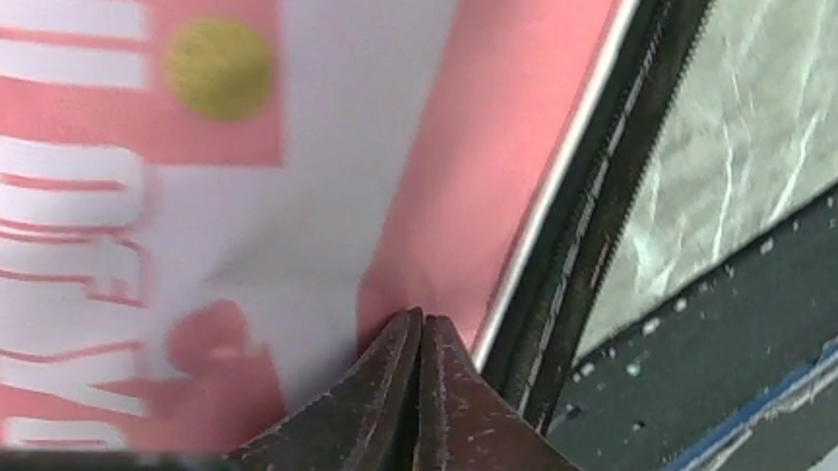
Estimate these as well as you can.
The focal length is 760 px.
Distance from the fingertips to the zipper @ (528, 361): 4 centimetres.
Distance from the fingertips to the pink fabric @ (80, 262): 6 centimetres.
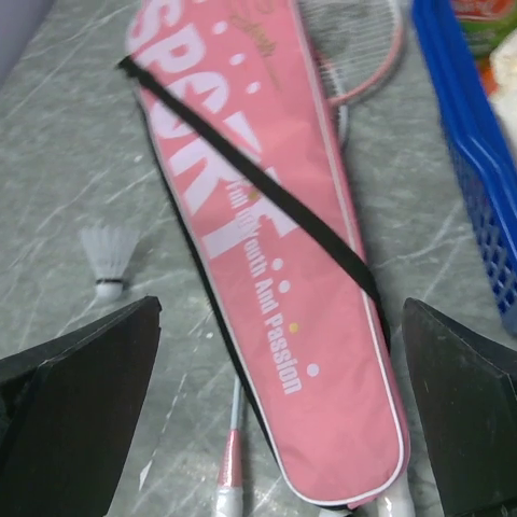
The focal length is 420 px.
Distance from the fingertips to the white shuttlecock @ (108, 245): 41 centimetres.
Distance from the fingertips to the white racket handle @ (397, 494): 24 centimetres.
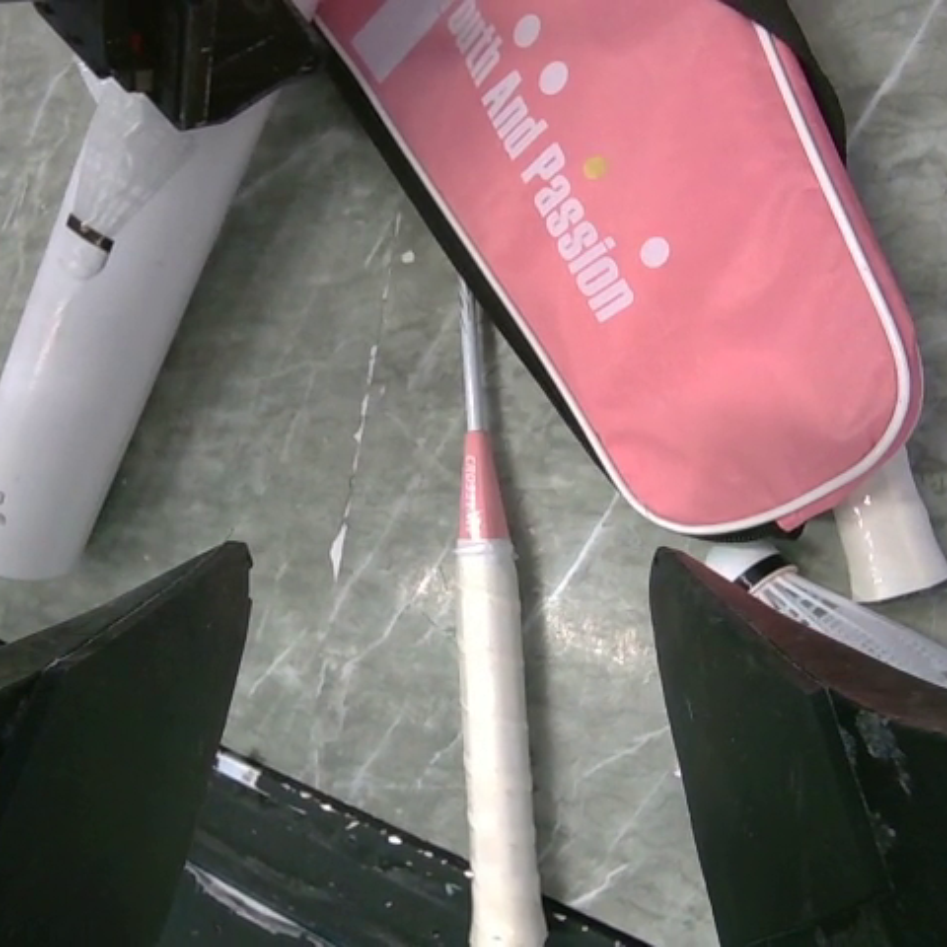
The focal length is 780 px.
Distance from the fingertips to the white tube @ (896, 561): 17 centimetres.
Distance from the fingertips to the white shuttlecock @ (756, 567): 15 centimetres.
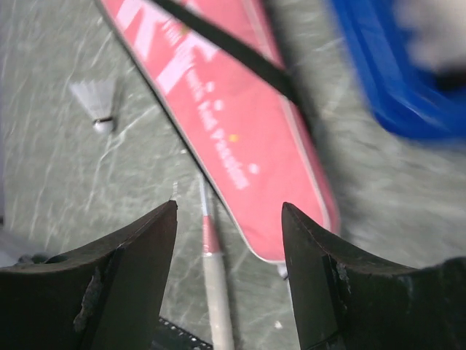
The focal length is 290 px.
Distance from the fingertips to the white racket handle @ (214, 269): 22 centimetres.
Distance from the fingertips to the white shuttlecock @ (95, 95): 40 centimetres.
